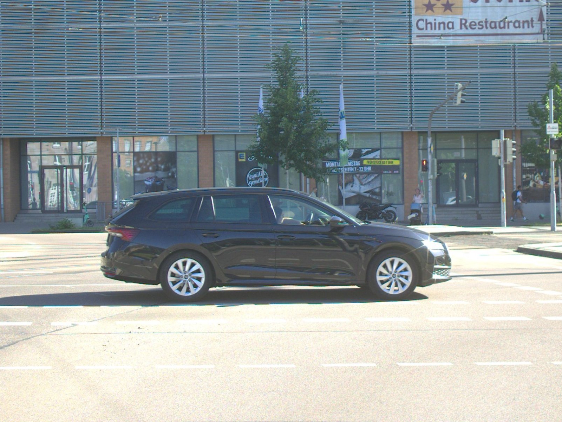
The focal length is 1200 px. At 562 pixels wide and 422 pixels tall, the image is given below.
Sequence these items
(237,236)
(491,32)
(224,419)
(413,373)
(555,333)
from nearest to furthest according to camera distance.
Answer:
(224,419), (413,373), (555,333), (237,236), (491,32)

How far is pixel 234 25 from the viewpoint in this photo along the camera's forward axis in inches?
2464

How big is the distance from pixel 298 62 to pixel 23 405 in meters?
46.5

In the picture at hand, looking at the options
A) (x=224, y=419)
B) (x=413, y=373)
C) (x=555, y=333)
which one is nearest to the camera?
(x=224, y=419)

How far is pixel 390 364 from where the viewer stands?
10624 millimetres

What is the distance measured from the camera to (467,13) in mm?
62076

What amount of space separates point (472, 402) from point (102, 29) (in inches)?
2199

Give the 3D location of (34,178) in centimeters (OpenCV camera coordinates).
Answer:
(-1343, -178, 6545)

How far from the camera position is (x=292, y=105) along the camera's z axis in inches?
2115

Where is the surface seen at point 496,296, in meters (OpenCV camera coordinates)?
(2.92, 1.15, 16.36)

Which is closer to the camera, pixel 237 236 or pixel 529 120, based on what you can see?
pixel 237 236

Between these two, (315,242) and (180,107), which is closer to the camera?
(315,242)

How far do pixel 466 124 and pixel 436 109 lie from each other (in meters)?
1.73

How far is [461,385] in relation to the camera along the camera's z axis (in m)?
9.49

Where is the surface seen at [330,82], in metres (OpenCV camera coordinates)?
(2.58, -6.61, 62.49)

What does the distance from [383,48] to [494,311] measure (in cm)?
4867

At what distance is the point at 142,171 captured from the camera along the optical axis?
63.4 metres

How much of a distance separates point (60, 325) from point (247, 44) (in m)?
50.4

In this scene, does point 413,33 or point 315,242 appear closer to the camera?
point 315,242

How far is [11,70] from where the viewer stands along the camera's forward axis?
62828 millimetres

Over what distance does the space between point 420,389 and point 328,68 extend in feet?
177

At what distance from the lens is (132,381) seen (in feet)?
31.1

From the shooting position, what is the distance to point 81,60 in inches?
2468
